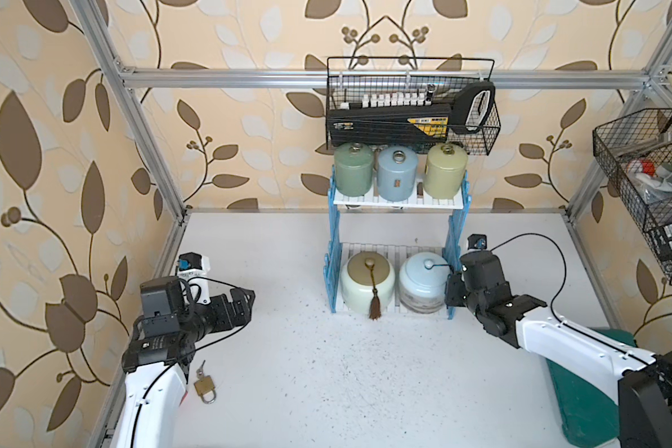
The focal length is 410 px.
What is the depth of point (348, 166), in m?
0.83
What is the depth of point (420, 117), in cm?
82.4
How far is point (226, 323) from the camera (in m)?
0.72
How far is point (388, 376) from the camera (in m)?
0.91
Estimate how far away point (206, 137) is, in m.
1.07
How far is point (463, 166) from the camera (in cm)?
82.1
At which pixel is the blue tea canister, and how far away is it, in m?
(397, 170), 0.810 m
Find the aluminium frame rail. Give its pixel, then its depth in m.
(120, 80), 0.932 m
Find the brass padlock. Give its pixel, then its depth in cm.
(205, 386), 89.3 cm
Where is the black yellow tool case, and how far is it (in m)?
(438, 123), 0.835 m
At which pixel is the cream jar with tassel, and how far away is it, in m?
(367, 277), 0.928 m
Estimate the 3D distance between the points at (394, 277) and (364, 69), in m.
0.47
